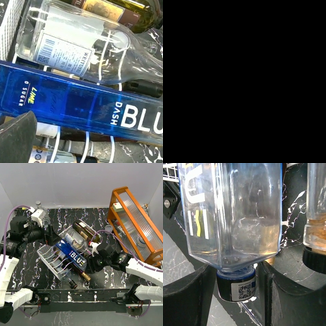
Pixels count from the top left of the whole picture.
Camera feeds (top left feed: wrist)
I want to know how far pixel (144,67) is from the blue bottle at (83,103). Report lengths in mm.
Answer: 117 mm
Next, the distance between pixel (73,27) and pixel (96,101). Report lengths in mm.
Answer: 95 mm
At what distance from the camera does the blue bottle at (83,103) appear (mm)?
Answer: 291 mm
In terms of distance to the camera, which is greater: pixel (96,30) or pixel (157,52)?
Answer: pixel (157,52)
How much extra depth does pixel (144,67) have over pixel (40,50) (mm)?
Answer: 52 mm
Quick check: how far is pixel (40,50) from pixel (96,30) (mm)?
Answer: 74 mm
For this image, determine the depth of pixel (73,27). Report lengths in mm.
Answer: 295 mm
